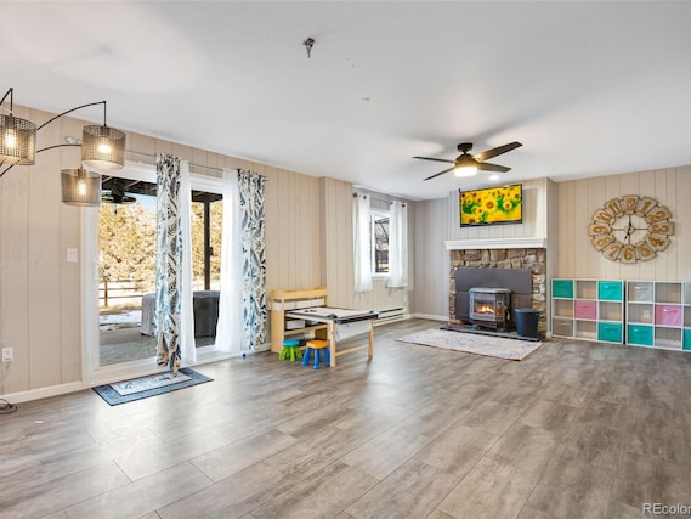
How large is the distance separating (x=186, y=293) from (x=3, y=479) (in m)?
2.25

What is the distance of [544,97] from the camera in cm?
316

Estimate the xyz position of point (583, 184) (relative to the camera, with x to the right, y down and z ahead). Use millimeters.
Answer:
(3937, -1250, 6252)

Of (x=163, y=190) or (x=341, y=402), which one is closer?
(x=341, y=402)

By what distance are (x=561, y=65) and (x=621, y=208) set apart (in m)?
4.28

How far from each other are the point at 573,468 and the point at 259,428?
2067 mm

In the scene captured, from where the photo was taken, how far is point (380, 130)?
12.8 ft

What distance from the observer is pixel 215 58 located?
2485 mm

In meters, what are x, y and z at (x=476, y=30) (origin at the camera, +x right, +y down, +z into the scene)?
(0.79, -1.38, 2.25)

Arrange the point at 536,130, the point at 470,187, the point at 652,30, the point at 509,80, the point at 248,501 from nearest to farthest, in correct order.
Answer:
the point at 248,501 < the point at 652,30 < the point at 509,80 < the point at 536,130 < the point at 470,187

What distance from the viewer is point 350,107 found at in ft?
10.9

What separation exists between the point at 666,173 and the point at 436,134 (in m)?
4.08

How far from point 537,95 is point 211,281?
4.55m

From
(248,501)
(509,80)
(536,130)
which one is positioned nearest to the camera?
(248,501)

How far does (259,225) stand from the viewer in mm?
4891

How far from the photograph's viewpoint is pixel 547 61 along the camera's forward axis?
2595 mm

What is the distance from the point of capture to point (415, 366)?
14.4ft

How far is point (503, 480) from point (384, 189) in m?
5.53

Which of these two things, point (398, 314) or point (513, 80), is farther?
point (398, 314)

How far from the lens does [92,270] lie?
140 inches

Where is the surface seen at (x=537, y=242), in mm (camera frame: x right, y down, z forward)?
(3065, -273, 6013)

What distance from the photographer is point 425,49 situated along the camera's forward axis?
7.99 ft
